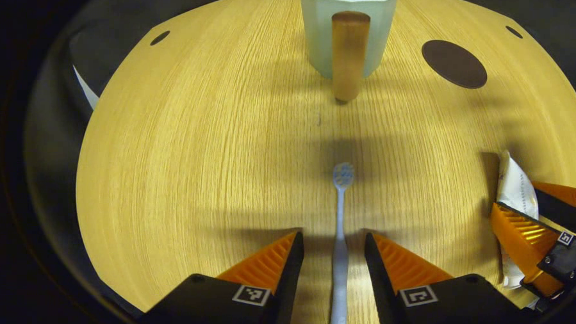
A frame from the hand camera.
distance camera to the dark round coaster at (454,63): 0.186 m.
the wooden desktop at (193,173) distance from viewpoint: 0.214 m.
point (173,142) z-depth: 0.235 m.
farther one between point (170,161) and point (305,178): Point (170,161).
